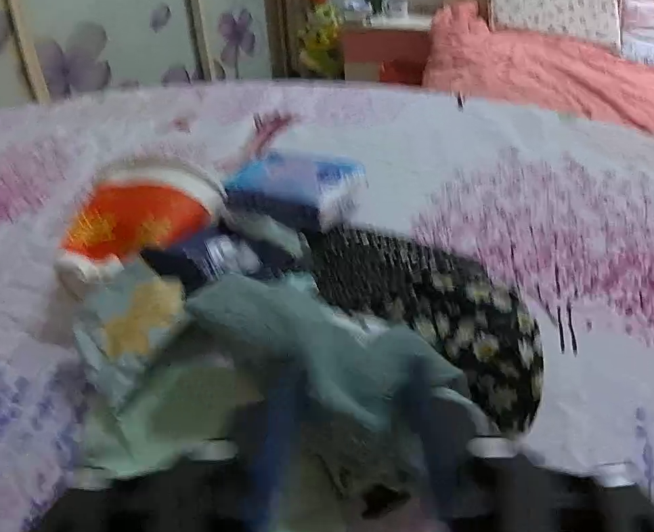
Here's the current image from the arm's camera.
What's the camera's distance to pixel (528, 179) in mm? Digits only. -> 267
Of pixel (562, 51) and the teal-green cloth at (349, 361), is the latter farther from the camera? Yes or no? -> no
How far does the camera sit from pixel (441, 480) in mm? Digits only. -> 73
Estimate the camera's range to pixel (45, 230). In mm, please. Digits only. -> 261
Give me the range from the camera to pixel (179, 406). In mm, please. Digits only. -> 142
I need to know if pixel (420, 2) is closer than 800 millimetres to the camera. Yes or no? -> no
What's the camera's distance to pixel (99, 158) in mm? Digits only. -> 330
